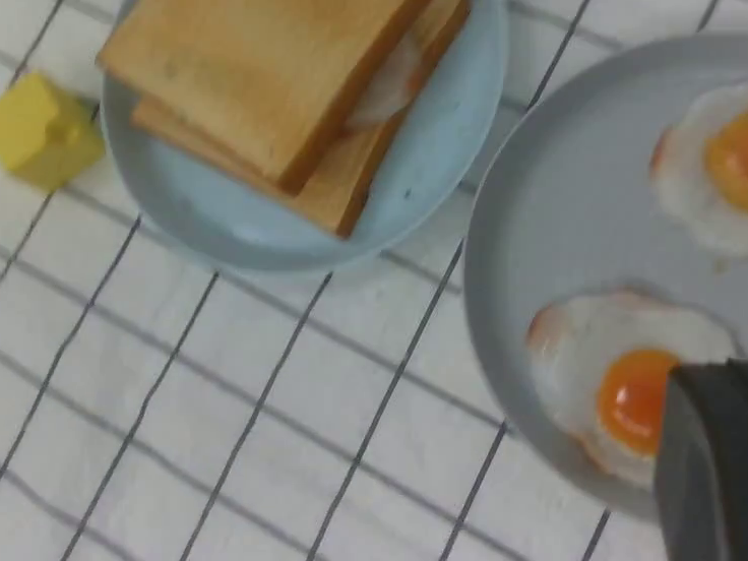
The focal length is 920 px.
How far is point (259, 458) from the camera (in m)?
0.39
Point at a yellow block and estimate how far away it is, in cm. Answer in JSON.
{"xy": [40, 132], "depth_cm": 41.7}
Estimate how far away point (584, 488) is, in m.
0.34
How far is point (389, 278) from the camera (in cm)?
39.6
